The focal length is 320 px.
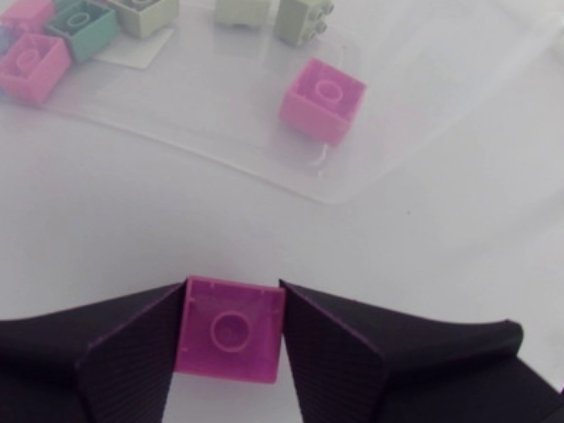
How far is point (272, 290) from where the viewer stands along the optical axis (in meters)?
0.105

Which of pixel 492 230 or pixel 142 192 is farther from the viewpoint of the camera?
pixel 492 230

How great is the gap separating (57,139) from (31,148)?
14mm

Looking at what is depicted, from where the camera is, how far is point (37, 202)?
11.1cm

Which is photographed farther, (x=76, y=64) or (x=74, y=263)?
(x=76, y=64)

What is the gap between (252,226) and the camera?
0.132m

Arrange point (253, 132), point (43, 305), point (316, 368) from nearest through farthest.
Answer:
point (316, 368) < point (43, 305) < point (253, 132)

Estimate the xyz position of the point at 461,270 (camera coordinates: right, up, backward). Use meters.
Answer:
(0.095, -0.031, -0.150)

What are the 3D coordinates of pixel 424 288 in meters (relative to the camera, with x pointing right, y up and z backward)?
(0.068, -0.036, -0.140)

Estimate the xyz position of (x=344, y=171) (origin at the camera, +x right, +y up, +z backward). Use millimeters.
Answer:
(30, 19, -154)

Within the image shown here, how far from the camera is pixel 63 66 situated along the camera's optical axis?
0.128 metres

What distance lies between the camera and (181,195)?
0.129 metres

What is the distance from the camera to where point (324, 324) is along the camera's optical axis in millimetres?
71

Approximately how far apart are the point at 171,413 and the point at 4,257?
9.4 cm

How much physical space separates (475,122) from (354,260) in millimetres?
159

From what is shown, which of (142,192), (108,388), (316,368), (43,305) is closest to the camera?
(108,388)

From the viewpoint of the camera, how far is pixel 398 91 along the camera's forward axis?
191mm

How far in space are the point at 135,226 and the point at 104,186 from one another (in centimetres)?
2.4

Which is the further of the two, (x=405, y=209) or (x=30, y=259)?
(x=405, y=209)

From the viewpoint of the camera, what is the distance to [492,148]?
0.654 ft

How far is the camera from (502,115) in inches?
8.85

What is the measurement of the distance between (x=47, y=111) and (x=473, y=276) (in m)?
0.241

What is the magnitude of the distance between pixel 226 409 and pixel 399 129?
0.167 meters
